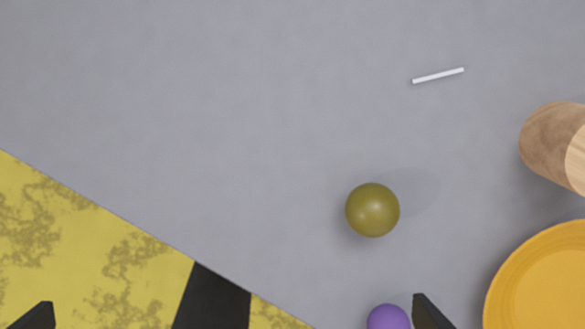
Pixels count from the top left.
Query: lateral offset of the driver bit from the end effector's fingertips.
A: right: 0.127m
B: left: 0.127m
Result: A: right: 0.127m
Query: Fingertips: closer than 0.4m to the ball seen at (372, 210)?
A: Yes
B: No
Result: A: Yes
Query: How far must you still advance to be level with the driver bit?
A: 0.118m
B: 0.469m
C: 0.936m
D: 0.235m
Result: D: 0.235m
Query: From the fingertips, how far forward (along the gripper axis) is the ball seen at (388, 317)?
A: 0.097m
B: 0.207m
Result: B: 0.207m
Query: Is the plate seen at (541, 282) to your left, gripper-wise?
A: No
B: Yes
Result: A: No
